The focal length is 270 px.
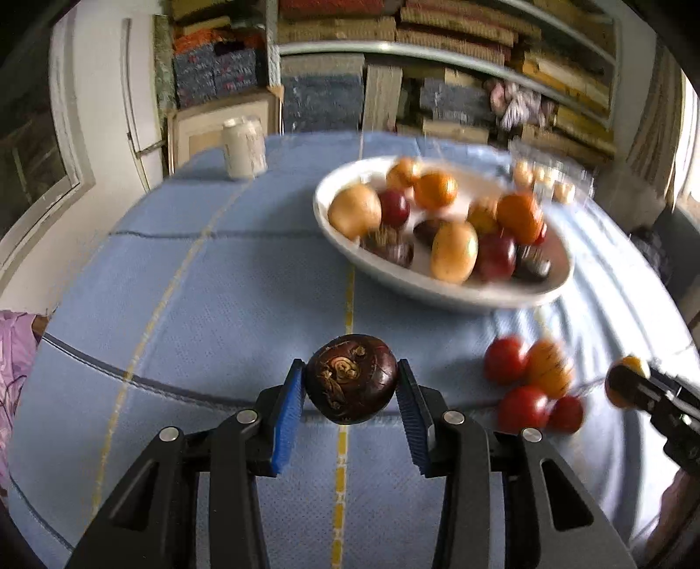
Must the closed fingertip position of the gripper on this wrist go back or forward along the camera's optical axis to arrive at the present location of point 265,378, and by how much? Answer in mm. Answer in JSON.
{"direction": "forward", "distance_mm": 20}

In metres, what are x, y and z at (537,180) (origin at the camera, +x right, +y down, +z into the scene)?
(0.333, -0.212, 0.365)

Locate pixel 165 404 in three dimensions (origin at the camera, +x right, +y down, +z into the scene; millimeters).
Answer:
(-118, 67, 131)

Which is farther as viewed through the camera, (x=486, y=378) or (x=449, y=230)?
(x=449, y=230)

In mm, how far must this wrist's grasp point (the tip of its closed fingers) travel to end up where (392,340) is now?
49

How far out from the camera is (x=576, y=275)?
22.6 centimetres

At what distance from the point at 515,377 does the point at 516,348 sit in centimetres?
1.7

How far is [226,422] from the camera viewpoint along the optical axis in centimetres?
7.1

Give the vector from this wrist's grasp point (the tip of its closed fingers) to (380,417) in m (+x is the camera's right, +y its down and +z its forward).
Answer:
(0.016, 0.031, 0.007)

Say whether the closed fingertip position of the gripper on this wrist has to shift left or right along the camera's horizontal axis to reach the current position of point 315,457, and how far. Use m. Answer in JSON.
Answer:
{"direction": "left", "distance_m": 0.019}

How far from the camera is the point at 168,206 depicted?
11.52 inches

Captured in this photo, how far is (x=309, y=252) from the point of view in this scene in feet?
0.752

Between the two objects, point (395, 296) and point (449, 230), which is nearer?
point (449, 230)

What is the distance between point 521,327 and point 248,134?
1.273 feet

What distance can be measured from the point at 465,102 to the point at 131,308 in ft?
4.671

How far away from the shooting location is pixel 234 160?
1.054ft

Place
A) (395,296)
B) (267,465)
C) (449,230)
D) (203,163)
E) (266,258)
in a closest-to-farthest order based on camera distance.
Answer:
(267,465) < (449,230) < (395,296) < (266,258) < (203,163)

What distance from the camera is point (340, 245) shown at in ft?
0.582

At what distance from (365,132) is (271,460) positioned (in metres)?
0.609

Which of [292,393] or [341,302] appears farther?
[341,302]

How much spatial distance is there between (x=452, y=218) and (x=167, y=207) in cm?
36.4

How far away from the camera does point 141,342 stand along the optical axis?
159mm

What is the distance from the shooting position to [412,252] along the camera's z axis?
189mm

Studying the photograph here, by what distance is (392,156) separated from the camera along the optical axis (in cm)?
42.1

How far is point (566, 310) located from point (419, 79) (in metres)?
1.318

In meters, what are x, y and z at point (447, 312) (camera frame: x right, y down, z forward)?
(0.070, 0.011, 0.187)

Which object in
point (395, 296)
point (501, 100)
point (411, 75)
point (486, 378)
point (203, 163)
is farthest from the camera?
point (411, 75)
